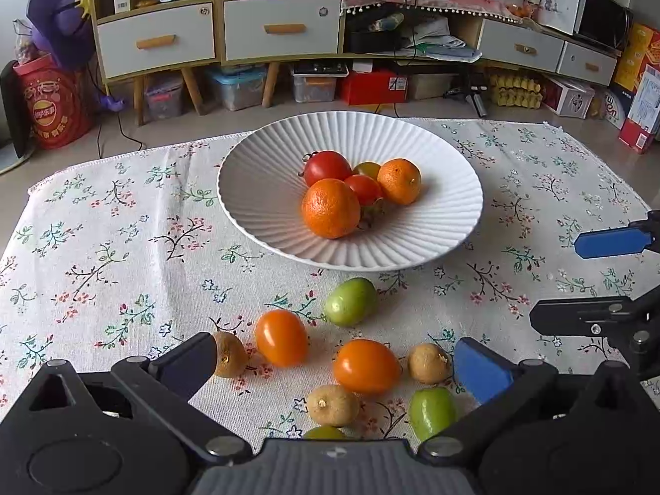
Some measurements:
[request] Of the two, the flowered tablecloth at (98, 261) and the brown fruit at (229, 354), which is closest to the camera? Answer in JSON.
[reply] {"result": "brown fruit"}
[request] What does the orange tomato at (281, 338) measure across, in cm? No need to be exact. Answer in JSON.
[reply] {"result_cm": 3}
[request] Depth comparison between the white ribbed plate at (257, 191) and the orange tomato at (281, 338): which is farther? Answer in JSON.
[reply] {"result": "white ribbed plate"}
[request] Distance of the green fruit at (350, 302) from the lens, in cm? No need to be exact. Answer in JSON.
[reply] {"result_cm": 22}
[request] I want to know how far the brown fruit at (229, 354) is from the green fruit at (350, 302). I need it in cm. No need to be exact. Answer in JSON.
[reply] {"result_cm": 8}
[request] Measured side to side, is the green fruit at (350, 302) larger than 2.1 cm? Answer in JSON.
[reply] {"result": true}
